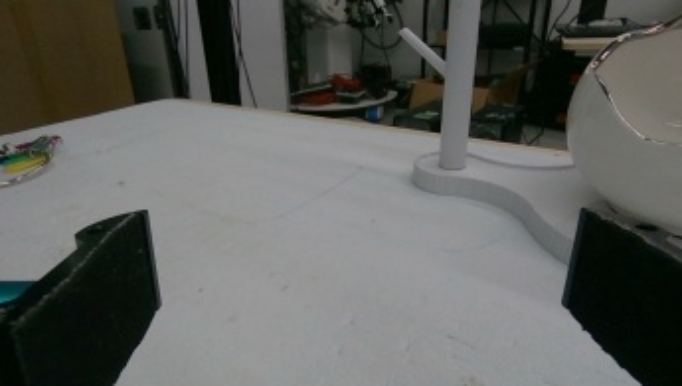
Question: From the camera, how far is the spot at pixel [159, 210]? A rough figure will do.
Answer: About 31 cm

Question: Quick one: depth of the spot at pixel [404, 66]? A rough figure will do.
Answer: About 340 cm

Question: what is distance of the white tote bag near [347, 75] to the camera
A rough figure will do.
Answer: Not in the image

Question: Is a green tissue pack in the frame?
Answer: No

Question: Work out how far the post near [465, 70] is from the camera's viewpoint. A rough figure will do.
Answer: About 30 cm

